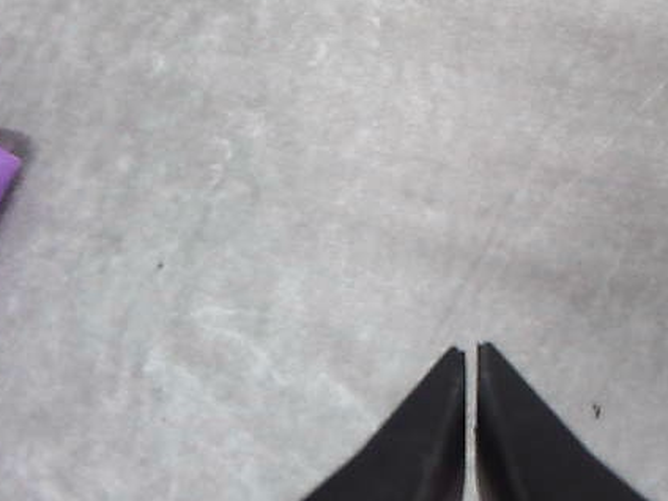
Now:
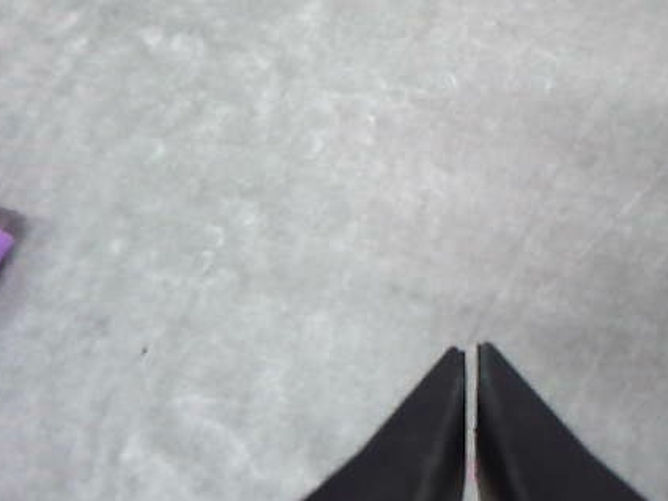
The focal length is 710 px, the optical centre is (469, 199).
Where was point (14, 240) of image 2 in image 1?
[22, 162]
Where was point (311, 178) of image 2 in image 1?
[317, 86]
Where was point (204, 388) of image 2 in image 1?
[222, 300]
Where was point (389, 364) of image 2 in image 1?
[407, 270]
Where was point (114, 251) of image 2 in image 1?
[122, 168]
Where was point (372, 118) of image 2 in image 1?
[377, 20]
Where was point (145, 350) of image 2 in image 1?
[161, 265]
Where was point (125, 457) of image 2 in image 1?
[148, 369]
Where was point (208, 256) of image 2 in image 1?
[217, 169]
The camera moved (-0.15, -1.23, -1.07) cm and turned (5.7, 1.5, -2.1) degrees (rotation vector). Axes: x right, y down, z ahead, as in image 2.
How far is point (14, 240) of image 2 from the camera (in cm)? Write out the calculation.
Same point in image 1: (22, 162)
Lens distortion: small
Without the rotation = (22, 162) rotated by (-5.7, -1.5, 2.1) degrees = (-3, 216)
Shift in y = 216 - 240 = -24 px
Pixels from centre = 216 - 199 = 17 px
Depth = (focal length × move down - pixels from centre × move ahead) / shift = (710 × (-1.23) - 17 × (-1.07)) / (-24) = (-873.3 - (-18.19)) / (-24) = -855.11 / (-24) = 35.6 cm
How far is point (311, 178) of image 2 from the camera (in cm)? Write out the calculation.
Same point in image 1: (317, 86)
Lens distortion: small
Without the rotation = (317, 86) rotated by (-5.7, -1.5, 2.1) degrees = (302, 151)
Shift in y = 151 - 178 = -27 px
Pixels from centre = 151 - 199 = -48 px
Depth = (focal length × move down - pixels from centre × move ahead) / shift = (710 × (-1.23) - (-48) × (-1.07)) / (-27) = (-873.3 - 51.36) / (-27) = -924.66 / (-27) = 34.2 cm
